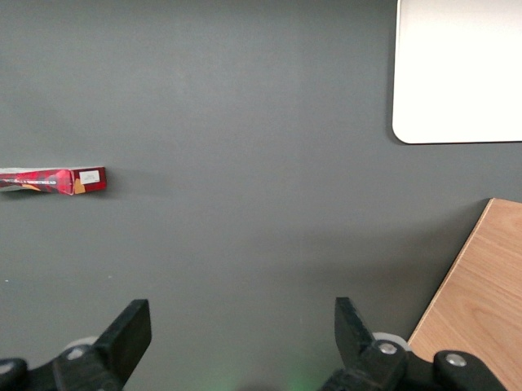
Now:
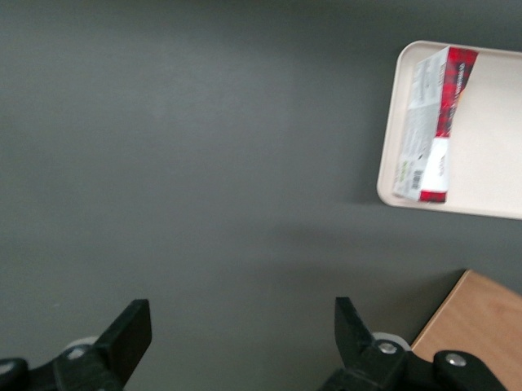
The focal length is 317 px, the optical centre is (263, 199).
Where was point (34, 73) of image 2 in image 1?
[67, 66]
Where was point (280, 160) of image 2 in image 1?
[298, 115]
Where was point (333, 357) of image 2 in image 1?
[370, 298]
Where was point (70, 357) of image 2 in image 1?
on the gripper
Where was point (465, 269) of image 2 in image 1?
[489, 198]
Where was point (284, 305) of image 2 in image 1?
[317, 253]
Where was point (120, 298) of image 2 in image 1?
[166, 263]
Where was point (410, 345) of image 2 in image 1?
[444, 279]
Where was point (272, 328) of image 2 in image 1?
[309, 276]
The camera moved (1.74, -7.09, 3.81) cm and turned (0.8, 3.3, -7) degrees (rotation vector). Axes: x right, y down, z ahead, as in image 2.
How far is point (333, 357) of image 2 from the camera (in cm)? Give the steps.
Same point in image 1: (370, 298)
Lens distortion: small
Corrected for the turn = (370, 298) rotated by (-0.8, -3.3, 7) degrees = (338, 312)
Disparity in y = 312 - 357 = -45 px
Pixels from centre = 312 - 199 = 113 px
Depth = (focal length · move down - pixels from centre · move ahead) / disparity = (317 · (-7.09) - 113 · 3.81) / (-45) = (-2247.53 - 430.53) / (-45) = -2678.06 / (-45) = 59.5 cm
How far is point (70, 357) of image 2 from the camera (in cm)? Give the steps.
Same point in image 1: it moves with the camera, so can't triangulate
Depth ≈ 10.1 cm
